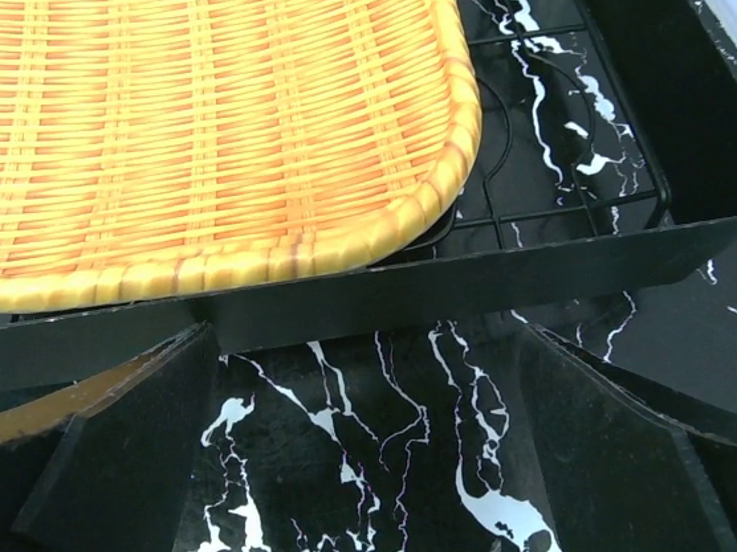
Question: depth from camera for the surface at x=549, y=155
Answer: 0.23 meters

Question: What's the camera's distance to the surface at x=179, y=123?
Answer: 0.19 meters

Question: Estimate the distance between the camera and the surface at x=499, y=238.
Answer: 0.22 meters

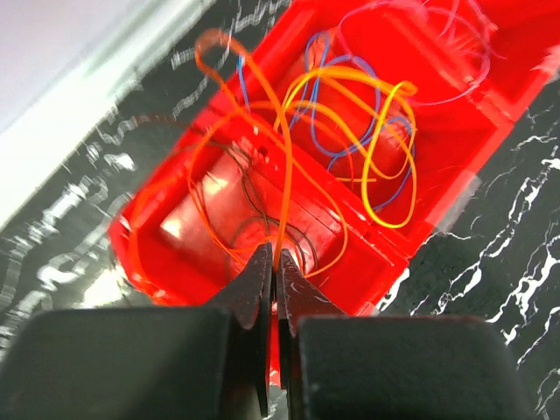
Question: depth from camera for the surface at x=361, y=371
Answer: 0.03 meters

Question: What's the camera's distance to the surface at x=174, y=40?
Answer: 0.28 meters

Question: Estimate the distance between the camera and the surface at x=418, y=192.
Answer: 0.26 meters

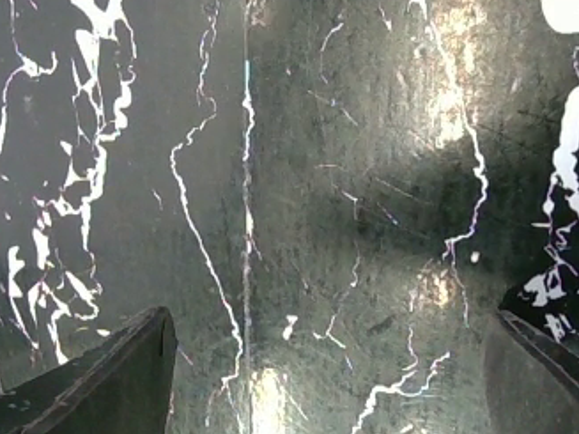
Question: depth from camera for the surface at x=80, y=307
Answer: 0.23 meters

Question: What's the camera's distance to the surface at x=68, y=273?
Answer: 0.23 meters

Question: Estimate the distance between the camera and the surface at x=185, y=91.
Answer: 0.18 meters

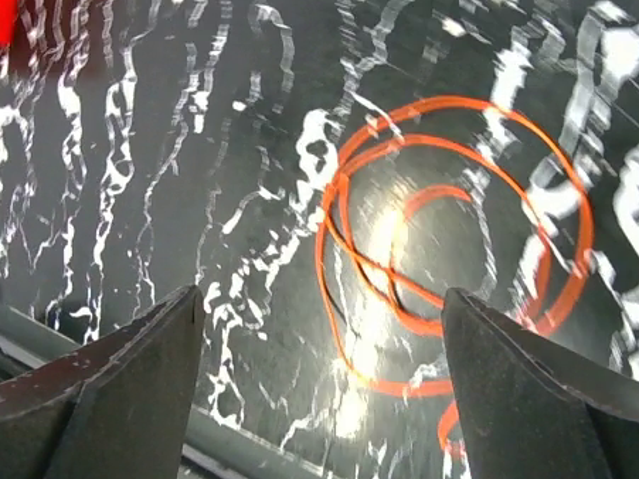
Question: depth from camera for the surface at x=207, y=60
Answer: 0.35 meters

Question: What's the camera's distance to the surface at x=362, y=139?
Answer: 0.31 meters

Question: Estimate the distance between the camera and the surface at x=271, y=247.
Answer: 0.33 meters

